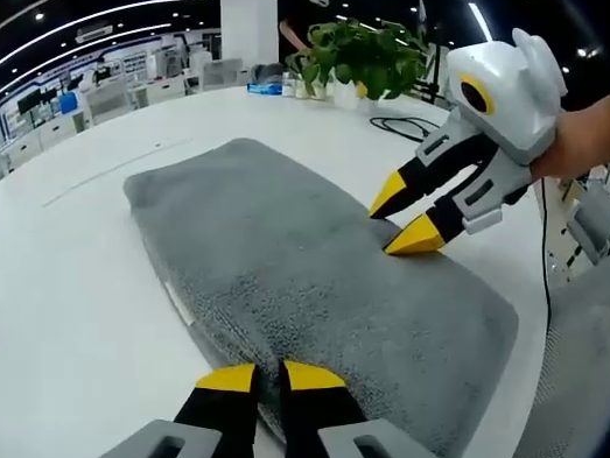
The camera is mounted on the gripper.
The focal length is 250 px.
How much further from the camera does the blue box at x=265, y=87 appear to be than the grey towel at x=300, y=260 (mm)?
609 mm.
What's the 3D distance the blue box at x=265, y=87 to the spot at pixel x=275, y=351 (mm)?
883 mm.
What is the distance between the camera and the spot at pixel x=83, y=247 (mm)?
171 mm.
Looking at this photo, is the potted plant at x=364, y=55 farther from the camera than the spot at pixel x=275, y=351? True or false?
True.
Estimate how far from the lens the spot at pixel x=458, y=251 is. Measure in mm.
218 mm.
